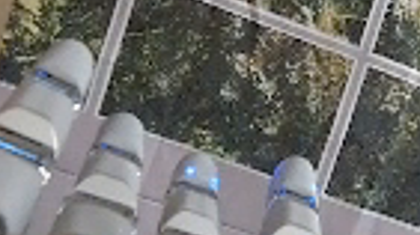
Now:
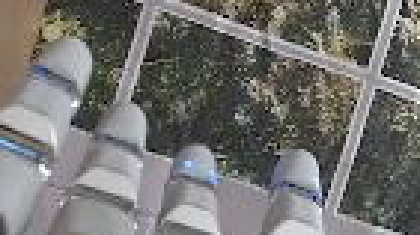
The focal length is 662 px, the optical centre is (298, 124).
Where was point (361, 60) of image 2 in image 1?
[353, 37]
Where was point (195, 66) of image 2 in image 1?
[179, 39]
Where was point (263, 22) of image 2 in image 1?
out of view
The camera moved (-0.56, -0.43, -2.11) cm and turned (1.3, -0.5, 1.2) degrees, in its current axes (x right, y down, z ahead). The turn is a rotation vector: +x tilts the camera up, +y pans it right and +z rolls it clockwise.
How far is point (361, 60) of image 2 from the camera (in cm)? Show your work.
Match in image 1: (353, 37)
Lens distortion: small, but non-square pixels can throw off triangulation
Estimated depth ≈ 57.8 cm
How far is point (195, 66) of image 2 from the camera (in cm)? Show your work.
Match in image 1: (179, 39)
Lens distortion: small, but non-square pixels can throw off triangulation
Estimated depth ≈ 56.2 cm
